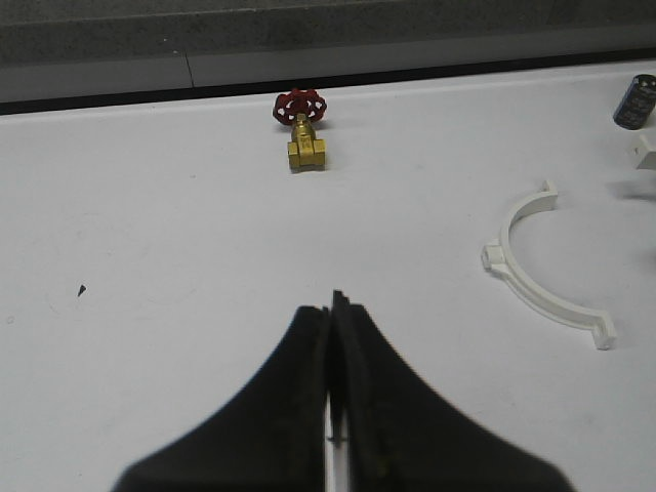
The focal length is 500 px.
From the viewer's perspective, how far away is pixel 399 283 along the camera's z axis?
1.287ft

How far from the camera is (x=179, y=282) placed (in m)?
0.39

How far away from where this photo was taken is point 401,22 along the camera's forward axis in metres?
0.50

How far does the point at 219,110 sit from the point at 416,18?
0.716 ft

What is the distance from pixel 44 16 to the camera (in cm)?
45.5

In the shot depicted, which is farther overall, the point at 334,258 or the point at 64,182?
the point at 64,182

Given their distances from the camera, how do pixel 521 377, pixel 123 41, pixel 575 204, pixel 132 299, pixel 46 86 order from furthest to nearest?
pixel 46 86, pixel 123 41, pixel 575 204, pixel 132 299, pixel 521 377

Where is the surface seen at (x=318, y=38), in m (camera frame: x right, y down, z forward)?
(-0.011, -0.183, 0.501)

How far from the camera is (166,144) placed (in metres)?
0.49

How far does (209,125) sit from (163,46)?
8.4cm

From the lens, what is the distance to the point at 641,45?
0.57m

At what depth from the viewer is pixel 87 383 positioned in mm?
343

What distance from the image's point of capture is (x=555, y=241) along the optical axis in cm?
41.6

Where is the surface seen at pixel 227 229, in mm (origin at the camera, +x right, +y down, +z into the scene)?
(-86, 5, 427)

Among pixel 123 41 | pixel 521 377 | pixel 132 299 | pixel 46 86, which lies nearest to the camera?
pixel 521 377

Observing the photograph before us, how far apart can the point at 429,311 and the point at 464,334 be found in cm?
3.0

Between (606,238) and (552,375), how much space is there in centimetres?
14.0

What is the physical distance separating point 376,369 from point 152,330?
1.037ft

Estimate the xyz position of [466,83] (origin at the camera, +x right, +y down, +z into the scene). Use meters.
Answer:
(0.151, -0.153, 0.552)

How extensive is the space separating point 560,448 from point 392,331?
12.6 cm

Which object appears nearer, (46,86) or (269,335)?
(269,335)

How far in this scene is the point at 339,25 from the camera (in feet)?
1.61

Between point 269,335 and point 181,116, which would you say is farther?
point 181,116
